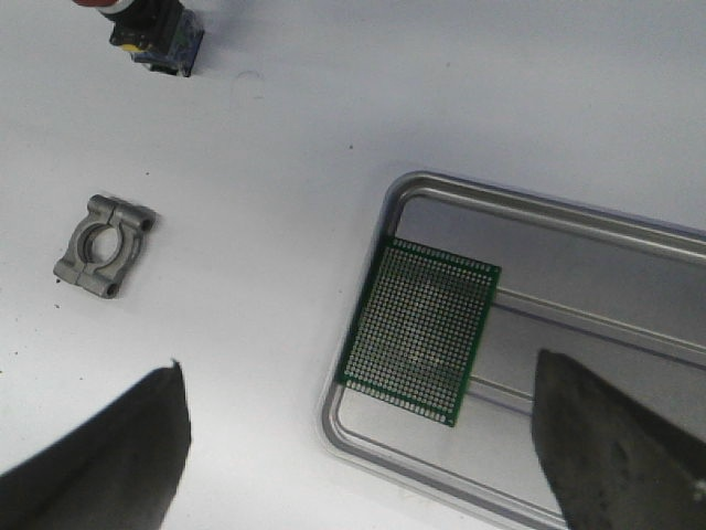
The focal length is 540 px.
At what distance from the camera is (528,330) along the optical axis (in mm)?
261

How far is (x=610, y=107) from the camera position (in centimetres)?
27.6

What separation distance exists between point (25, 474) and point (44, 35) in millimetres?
377

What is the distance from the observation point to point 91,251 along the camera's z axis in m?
0.32

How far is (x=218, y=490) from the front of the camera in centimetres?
27.9

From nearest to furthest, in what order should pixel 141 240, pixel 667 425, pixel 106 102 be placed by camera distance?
pixel 667 425 → pixel 141 240 → pixel 106 102

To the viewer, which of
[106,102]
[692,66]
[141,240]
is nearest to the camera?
[692,66]

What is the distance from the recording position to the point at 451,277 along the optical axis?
0.27 metres

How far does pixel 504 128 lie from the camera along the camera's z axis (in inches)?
11.25

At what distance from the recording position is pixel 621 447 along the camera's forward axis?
0.08 metres

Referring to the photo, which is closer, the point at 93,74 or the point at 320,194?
the point at 320,194

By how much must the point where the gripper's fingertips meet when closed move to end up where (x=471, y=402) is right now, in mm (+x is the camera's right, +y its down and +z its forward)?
(55, 39, 143)

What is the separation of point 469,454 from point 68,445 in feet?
0.68

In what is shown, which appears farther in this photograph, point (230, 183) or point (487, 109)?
point (230, 183)

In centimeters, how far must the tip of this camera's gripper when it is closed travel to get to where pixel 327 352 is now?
16.8

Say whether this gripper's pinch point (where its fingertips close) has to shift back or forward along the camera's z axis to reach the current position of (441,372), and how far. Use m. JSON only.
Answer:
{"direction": "forward", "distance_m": 0.149}

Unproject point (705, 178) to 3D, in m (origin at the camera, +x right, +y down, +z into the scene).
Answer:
(0.168, -0.035, 0.259)

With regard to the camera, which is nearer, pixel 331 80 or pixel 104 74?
pixel 331 80

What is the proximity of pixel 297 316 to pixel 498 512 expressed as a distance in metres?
0.13

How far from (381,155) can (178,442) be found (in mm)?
216

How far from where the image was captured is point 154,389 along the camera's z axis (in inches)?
3.97

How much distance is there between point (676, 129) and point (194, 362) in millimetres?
273

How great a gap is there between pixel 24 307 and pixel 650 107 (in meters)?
0.36

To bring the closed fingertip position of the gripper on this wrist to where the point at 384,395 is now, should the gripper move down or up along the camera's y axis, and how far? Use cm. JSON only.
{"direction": "down", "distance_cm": 3.9}

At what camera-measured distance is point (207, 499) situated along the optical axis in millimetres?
279

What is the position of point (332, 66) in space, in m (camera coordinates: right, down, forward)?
(-0.010, -0.107, 0.316)

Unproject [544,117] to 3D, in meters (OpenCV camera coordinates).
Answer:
(0.101, -0.070, 0.282)
